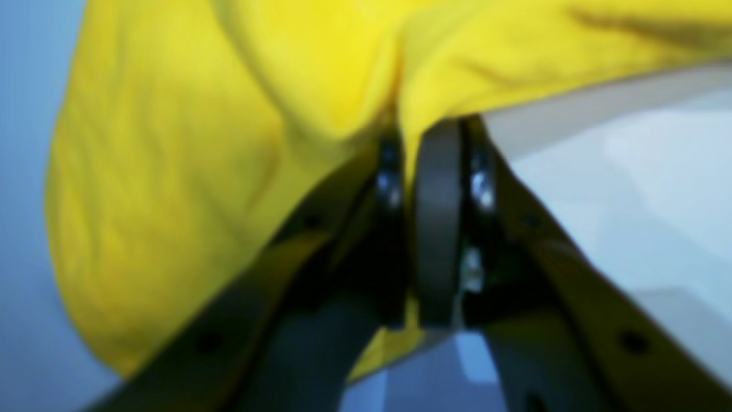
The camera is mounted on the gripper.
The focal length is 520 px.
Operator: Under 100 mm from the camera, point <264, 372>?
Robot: yes
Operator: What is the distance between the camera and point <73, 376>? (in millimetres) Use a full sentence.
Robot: Point <73, 376> is at a depth of 232 mm.
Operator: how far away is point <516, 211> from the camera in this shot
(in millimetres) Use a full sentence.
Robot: Measured from the camera, point <516, 211> is 86 mm away.
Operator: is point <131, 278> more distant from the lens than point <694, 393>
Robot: yes
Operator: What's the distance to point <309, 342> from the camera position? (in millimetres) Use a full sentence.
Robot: In camera coordinates, point <309, 342> has a depth of 78 mm.
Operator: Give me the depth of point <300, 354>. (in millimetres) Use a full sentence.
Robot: Point <300, 354> appears at a camera distance of 75 mm.
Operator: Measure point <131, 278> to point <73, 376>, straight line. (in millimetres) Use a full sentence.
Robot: The direct distance between point <131, 278> and point <73, 376> works out to 80 mm.
